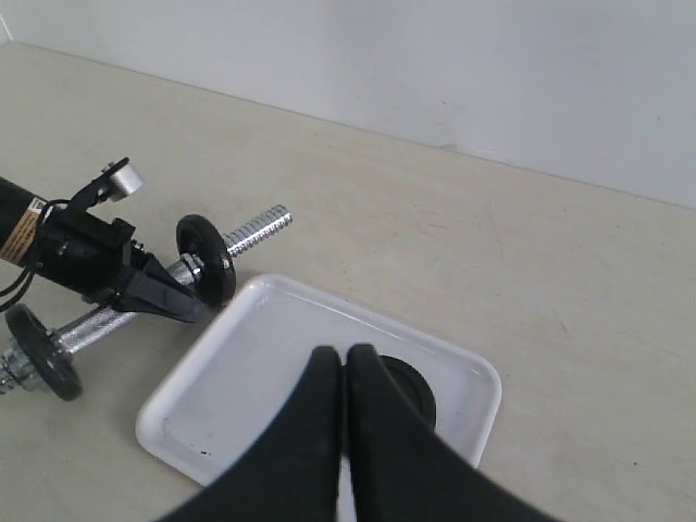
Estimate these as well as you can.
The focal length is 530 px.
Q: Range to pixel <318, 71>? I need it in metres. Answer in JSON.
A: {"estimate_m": 0.722}
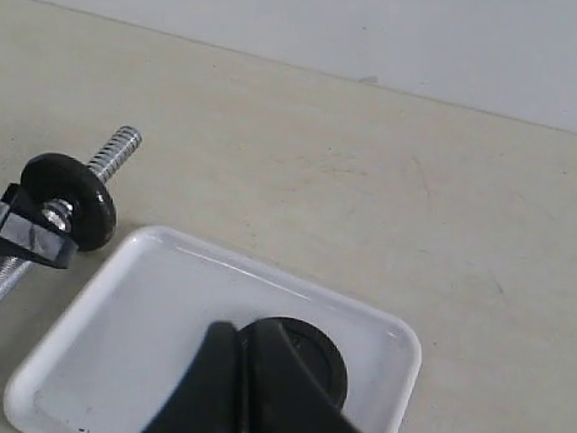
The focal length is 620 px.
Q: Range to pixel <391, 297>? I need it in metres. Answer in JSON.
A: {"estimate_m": 0.513}
